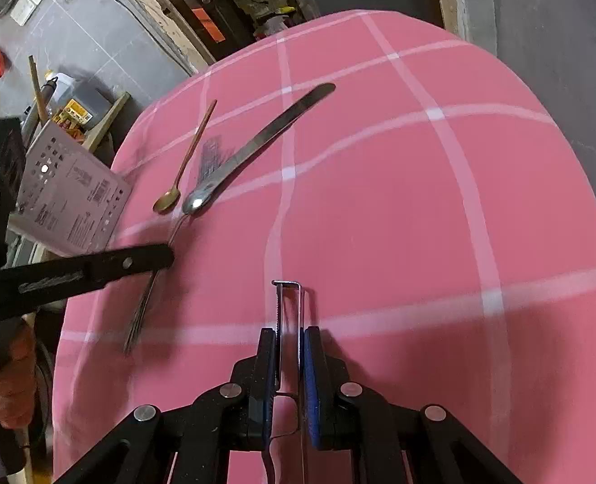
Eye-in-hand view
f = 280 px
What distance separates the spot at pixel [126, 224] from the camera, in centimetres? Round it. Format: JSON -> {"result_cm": 24}
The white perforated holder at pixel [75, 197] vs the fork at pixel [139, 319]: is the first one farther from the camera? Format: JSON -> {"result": true}
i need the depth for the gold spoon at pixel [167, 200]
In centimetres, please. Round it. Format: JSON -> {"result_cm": 22}
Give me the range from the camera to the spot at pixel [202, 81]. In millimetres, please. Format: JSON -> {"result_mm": 297}
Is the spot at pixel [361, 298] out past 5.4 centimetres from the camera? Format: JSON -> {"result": true}
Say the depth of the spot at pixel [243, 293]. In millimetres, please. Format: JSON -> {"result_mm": 145}
